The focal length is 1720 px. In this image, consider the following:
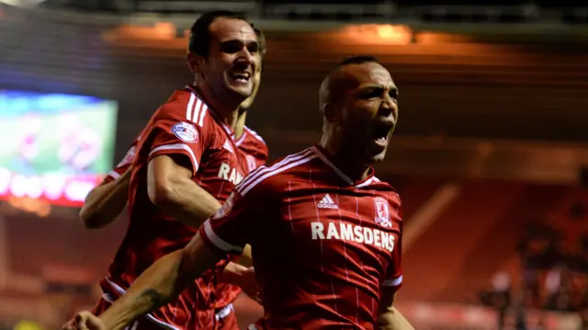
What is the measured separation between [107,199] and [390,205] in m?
1.32

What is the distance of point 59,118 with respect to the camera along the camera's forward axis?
693 inches

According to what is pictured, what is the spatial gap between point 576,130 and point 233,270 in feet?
35.5

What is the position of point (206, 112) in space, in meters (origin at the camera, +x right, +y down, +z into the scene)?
(-0.26, -0.16, 5.14)

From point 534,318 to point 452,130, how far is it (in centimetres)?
192

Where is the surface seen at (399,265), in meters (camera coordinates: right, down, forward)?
(0.29, 0.27, 4.68)

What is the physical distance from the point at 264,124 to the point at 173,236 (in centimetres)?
1144

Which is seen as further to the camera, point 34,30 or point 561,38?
point 34,30

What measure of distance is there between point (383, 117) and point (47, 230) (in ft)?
46.6

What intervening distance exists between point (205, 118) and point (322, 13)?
11208 millimetres

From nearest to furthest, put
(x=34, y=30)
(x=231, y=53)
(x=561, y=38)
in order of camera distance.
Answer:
(x=231, y=53) → (x=561, y=38) → (x=34, y=30)

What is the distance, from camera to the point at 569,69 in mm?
14992

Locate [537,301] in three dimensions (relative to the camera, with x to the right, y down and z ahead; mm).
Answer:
(2170, 1223, 15359)

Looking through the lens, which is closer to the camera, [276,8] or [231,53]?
[231,53]

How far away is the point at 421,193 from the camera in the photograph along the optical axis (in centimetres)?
1628

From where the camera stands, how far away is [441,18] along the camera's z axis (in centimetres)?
1554

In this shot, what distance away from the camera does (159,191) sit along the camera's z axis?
15.0 ft

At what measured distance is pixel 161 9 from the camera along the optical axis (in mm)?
16578

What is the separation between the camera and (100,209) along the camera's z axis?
18.5 ft

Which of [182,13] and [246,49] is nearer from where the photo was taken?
[246,49]

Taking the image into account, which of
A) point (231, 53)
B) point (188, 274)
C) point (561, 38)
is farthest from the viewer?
point (561, 38)

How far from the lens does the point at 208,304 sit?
5367 millimetres

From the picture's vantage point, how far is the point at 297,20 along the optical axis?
1544cm
